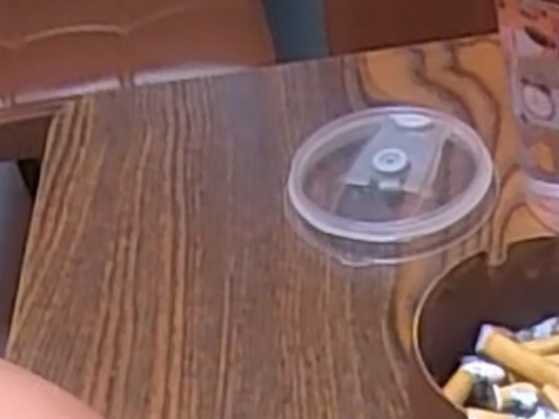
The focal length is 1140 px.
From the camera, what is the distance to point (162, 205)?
1.599 ft

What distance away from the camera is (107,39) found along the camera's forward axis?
51.61 inches

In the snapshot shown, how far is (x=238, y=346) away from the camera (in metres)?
0.410

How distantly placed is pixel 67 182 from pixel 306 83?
0.121 m

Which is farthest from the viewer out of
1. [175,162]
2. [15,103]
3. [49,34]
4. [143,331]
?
[49,34]

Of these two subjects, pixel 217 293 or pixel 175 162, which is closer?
pixel 217 293

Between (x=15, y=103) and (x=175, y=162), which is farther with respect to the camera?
(x=15, y=103)

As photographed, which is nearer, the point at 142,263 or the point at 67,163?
the point at 142,263

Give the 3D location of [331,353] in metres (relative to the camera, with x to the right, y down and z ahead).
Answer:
(0.018, 0.050, 0.400)

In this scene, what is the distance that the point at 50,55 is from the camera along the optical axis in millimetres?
1360

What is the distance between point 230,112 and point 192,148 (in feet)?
0.099

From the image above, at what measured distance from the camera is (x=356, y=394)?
38.2cm

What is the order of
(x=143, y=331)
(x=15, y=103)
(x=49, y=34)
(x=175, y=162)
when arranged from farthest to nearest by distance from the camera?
(x=49, y=34), (x=15, y=103), (x=175, y=162), (x=143, y=331)

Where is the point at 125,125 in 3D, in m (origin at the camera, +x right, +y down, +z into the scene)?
(-0.071, -0.039, 0.538)

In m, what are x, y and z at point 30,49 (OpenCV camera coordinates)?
(-0.286, -0.185, 1.352)

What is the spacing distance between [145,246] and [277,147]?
7.6 cm

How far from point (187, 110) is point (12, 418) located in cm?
26.4

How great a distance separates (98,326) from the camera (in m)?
0.432

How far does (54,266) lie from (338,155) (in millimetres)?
125

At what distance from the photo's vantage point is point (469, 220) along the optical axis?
438 millimetres

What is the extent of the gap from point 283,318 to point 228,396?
0.040 meters

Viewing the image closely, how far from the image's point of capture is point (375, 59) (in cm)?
55.5

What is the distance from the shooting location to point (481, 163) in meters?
0.454
